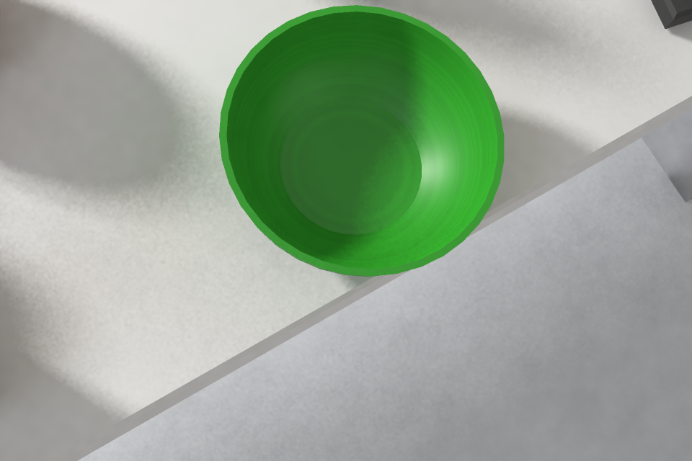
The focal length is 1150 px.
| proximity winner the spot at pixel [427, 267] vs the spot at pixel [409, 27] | The spot at pixel [409, 27]. |
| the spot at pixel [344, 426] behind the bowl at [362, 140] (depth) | 63 cm. |
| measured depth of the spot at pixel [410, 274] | 119 cm. |
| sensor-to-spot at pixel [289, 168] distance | 50 cm. |
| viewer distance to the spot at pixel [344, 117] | 51 cm. |
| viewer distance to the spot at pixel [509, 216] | 123 cm. |
